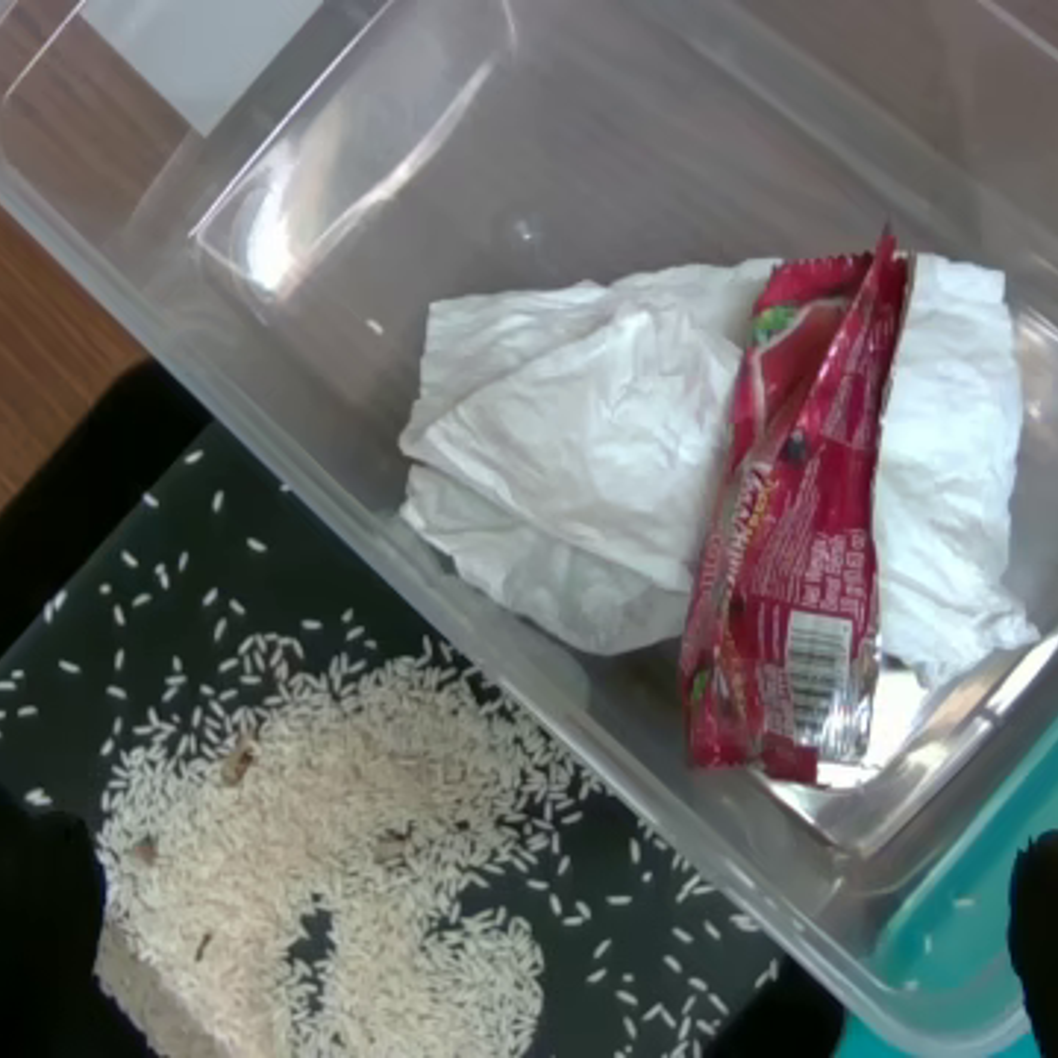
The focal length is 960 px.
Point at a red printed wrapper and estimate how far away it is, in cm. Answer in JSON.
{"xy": [777, 671], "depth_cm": 23.7}
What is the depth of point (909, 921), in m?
0.27
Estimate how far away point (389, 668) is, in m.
0.30
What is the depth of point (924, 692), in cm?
27.1
